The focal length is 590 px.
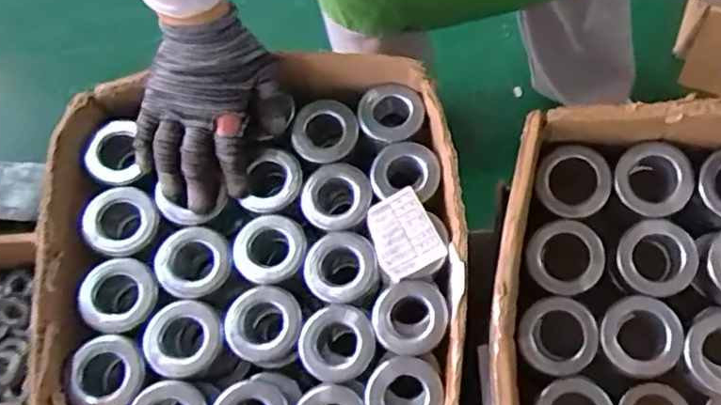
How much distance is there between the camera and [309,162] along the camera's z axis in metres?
0.547

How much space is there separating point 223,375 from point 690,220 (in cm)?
47.1

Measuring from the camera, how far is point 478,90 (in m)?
1.193

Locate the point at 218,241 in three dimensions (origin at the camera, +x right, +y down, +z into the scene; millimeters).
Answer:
(-117, 33, 527)

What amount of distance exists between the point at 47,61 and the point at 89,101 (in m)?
1.354

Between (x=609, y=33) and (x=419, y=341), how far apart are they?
589 mm

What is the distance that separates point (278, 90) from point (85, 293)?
0.227m

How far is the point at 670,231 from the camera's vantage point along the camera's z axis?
0.491 meters

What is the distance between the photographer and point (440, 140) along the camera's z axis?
508 millimetres

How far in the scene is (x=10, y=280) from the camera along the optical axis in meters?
0.981

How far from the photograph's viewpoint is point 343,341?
0.554 meters

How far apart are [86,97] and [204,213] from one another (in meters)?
0.139

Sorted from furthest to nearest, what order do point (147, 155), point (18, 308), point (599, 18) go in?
1. point (18, 308)
2. point (599, 18)
3. point (147, 155)

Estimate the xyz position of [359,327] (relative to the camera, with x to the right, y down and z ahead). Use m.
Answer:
(0.001, 0.104, 0.493)

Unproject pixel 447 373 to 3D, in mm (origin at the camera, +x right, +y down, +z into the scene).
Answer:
(70, 136, 460)

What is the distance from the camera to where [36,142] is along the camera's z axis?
5.303 ft

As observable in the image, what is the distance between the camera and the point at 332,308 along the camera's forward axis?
0.500 metres

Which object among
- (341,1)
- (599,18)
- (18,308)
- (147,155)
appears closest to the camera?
(147,155)

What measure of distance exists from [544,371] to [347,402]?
17.0cm

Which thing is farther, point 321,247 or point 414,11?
point 414,11

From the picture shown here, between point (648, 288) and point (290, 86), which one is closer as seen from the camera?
point (648, 288)

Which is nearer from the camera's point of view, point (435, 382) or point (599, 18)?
point (435, 382)

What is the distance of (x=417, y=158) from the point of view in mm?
528
